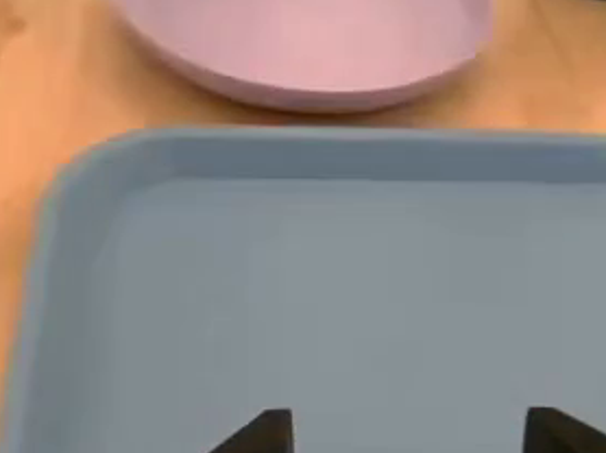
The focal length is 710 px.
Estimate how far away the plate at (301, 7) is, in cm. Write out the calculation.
True size: about 21.9 cm
Edges: (120, 16), (491, 16)
Size in the image = 491 - 120 = 371 px
Depth = focal length * true size / size in the image = 710 * 21.9 / 371 = 41.9 cm
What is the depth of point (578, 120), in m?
0.431
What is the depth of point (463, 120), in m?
0.417
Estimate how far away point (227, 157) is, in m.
0.354
